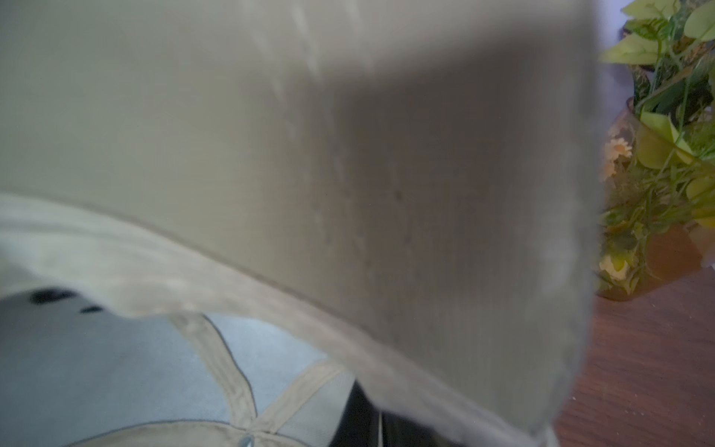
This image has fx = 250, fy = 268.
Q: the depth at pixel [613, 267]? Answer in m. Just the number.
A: 0.282
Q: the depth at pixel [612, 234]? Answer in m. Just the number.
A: 0.272
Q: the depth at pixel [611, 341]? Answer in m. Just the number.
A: 0.281
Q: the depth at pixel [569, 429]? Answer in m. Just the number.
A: 0.220
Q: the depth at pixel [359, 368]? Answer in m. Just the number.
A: 0.158
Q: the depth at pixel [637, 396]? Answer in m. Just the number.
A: 0.246
